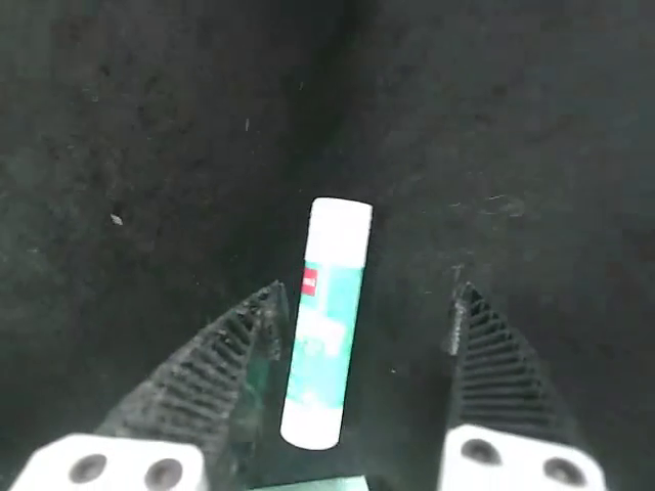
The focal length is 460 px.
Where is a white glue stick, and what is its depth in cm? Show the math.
Pixel: (324, 327)
Edge pixels: (308, 448), (343, 200)
Size in pixels = √((343 - 308)² + (448 - 200)²) = 250 px
Real size ≈ 8.4 cm
Distance from the camera = focal length · real size / size in pixels = 460 · 8.4 / 250 = 15.5 cm
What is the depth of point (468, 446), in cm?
7.8
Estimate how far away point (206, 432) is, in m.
0.085
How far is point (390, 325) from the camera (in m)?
0.174
